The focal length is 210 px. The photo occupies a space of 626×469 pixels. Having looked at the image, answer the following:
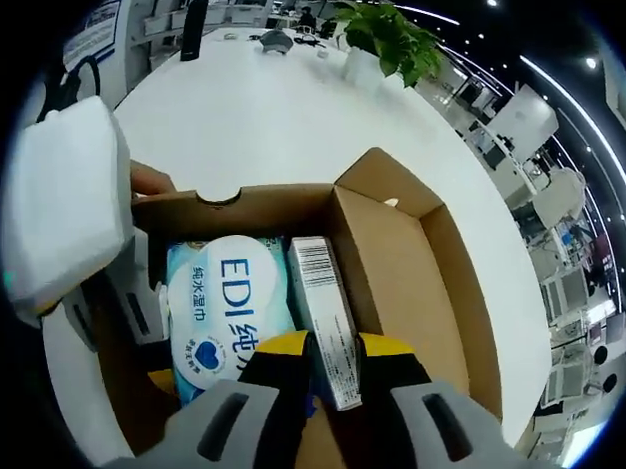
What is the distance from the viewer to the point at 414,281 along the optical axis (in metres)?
0.150

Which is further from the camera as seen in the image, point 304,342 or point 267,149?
point 267,149

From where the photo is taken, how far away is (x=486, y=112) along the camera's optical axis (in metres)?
3.412

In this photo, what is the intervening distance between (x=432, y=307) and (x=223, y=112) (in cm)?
39.4

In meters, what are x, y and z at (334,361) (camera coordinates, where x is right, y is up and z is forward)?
(0.012, -0.075, 0.108)

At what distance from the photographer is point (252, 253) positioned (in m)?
0.132

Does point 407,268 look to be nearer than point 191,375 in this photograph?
No

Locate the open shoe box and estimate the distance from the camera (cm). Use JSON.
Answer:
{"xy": [411, 255], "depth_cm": 16.7}

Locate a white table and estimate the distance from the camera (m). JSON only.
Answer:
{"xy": [291, 115], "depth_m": 0.331}

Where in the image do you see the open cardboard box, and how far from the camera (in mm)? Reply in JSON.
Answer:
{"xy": [431, 265], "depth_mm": 194}

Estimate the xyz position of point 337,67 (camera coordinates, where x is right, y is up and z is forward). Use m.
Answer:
(0.080, 0.641, 0.617)

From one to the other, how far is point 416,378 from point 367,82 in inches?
27.50

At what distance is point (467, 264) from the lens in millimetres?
185

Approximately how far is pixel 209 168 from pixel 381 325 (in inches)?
9.63

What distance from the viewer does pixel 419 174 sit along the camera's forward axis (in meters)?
0.367

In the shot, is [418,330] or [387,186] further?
[387,186]

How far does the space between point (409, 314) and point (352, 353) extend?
0.047 m

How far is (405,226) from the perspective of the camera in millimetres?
188

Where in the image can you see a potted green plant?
(386, 40)

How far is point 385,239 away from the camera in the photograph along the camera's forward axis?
0.148m

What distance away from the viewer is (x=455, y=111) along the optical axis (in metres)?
3.861
